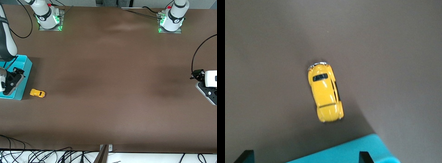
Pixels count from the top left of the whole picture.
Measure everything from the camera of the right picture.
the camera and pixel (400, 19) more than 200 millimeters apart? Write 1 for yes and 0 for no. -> 1
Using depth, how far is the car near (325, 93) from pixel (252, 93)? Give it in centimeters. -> 14.5 centimeters
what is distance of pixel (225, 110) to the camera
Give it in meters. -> 0.338 meters
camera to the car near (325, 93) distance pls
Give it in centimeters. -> 31.1 centimeters
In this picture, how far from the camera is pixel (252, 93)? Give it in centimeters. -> 33.4 centimeters
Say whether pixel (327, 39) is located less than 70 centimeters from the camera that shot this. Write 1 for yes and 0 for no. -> 1
